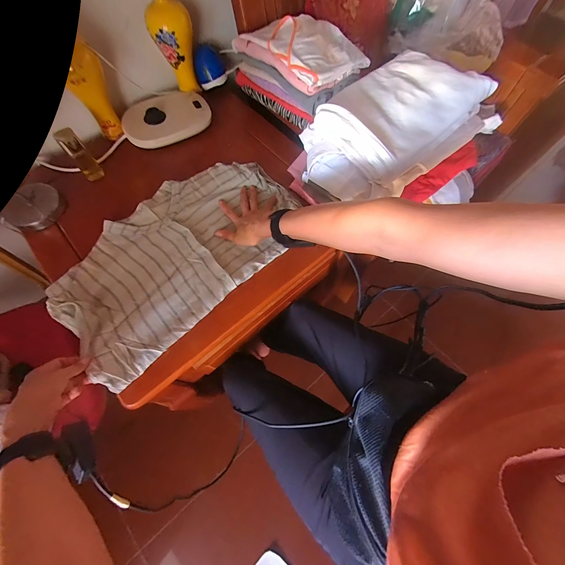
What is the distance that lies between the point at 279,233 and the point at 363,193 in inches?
6.97

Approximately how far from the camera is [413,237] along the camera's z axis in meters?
0.290

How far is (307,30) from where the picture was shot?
575 millimetres

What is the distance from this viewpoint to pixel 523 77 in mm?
814

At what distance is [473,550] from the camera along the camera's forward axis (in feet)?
0.533

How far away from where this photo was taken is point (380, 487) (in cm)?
35.6

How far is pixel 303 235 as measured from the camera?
1.424 ft

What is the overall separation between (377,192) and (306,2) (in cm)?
58.4

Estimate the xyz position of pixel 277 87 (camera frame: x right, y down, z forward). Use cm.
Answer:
(-1.1, -44.3, 62.0)

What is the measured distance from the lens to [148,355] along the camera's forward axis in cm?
48.2

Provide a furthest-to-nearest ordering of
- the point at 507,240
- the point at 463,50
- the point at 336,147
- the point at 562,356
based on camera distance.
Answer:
1. the point at 463,50
2. the point at 336,147
3. the point at 507,240
4. the point at 562,356

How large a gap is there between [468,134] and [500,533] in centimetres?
60.4

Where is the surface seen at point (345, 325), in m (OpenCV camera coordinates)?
(0.140, 0.096, 0.606)

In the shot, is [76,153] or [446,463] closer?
[446,463]

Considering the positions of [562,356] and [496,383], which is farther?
[496,383]

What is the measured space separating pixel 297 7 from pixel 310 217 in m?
0.680

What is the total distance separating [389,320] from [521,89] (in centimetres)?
85.4

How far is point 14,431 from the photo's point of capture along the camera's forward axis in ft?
1.081

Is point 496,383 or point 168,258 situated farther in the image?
point 168,258

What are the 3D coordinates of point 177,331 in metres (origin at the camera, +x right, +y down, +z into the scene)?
(-0.192, 0.090, 0.499)

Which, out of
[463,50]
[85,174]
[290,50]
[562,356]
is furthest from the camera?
[463,50]

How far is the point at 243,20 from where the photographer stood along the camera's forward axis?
2.213ft

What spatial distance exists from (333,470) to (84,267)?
586 mm
